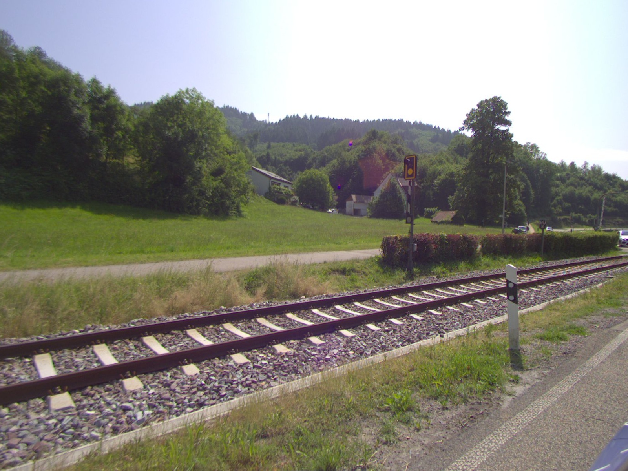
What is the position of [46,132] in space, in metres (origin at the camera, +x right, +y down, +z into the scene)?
(-28.11, -10.38, 41.60)

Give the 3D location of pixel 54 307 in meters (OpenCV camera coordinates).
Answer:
(-4.75, 1.27, 7.28)

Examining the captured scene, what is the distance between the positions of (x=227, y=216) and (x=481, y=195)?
2046 inches

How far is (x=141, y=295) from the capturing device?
7.51 meters

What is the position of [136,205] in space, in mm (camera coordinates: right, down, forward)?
(-20306, -3371, 45185)

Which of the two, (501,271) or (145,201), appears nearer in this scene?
(501,271)

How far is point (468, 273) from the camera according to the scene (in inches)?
565

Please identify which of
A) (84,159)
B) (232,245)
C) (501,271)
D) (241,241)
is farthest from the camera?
(84,159)

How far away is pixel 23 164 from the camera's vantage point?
1592 inches

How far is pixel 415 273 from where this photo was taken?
568 inches

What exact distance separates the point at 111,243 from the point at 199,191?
34.1 m

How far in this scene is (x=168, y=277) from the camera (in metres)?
9.30

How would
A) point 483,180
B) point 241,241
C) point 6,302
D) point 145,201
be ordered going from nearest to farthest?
point 6,302 < point 241,241 < point 145,201 < point 483,180

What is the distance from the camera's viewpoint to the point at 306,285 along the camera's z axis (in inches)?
402

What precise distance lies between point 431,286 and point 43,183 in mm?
42201

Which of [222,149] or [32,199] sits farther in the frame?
[222,149]

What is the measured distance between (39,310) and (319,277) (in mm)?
6957

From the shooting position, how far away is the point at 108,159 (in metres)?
49.9

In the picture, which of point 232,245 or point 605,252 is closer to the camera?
point 232,245

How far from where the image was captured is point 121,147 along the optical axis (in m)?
45.6

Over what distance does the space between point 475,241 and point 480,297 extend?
945 centimetres

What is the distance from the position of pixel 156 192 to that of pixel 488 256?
39.7m

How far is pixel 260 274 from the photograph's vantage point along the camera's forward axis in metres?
10.9
